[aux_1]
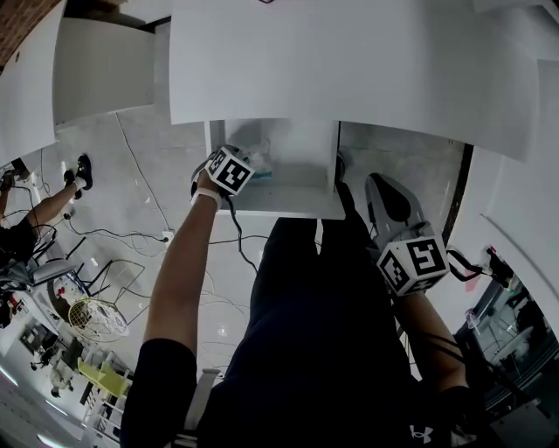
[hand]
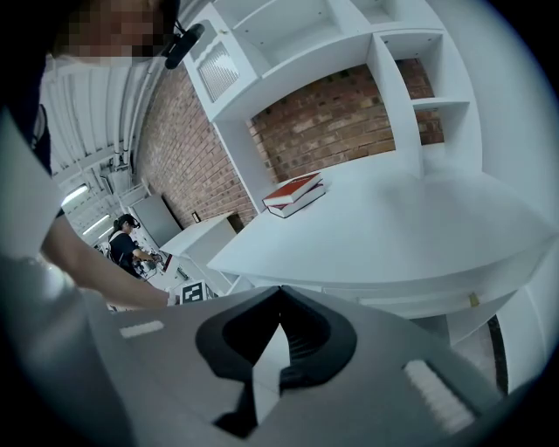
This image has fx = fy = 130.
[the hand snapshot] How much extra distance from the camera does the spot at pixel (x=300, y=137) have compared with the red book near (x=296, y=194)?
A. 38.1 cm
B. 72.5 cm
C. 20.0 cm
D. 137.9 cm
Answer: C
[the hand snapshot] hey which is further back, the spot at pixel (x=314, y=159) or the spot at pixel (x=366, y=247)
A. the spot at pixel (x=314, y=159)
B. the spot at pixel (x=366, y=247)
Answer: A
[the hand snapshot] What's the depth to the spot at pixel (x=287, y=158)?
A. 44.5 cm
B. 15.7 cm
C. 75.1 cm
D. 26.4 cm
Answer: C
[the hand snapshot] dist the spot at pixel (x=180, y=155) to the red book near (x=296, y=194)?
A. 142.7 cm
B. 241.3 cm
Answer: A
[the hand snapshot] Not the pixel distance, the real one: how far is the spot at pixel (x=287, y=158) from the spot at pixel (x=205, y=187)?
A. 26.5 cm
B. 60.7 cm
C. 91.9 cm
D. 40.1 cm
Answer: C
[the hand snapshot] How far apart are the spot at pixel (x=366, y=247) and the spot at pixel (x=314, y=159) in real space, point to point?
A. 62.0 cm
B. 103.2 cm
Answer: A
